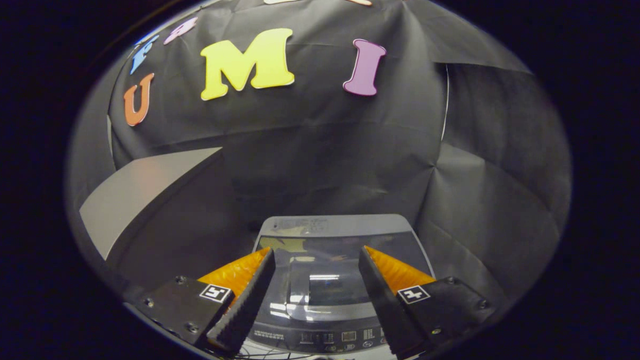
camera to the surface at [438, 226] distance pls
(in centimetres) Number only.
57.1

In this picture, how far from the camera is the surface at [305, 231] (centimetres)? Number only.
35.9

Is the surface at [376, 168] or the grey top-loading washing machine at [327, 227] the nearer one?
grey top-loading washing machine at [327, 227]

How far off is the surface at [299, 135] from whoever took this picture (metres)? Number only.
0.643

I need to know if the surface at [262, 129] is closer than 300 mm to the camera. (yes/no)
No

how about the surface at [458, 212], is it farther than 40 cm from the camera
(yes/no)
Yes

